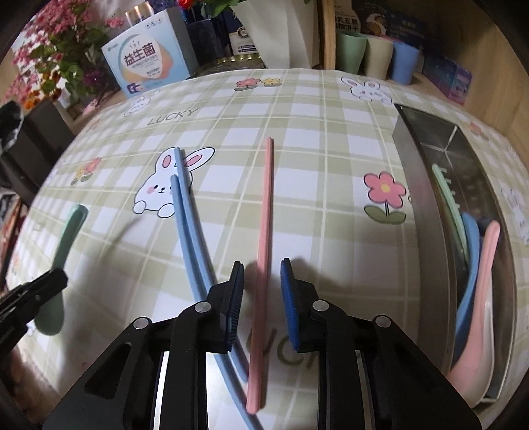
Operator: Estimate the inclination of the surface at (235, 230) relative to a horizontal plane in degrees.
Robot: 0
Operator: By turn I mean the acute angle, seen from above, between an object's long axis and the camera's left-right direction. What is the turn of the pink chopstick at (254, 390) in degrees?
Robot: 87
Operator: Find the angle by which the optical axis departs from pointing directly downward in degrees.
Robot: 32
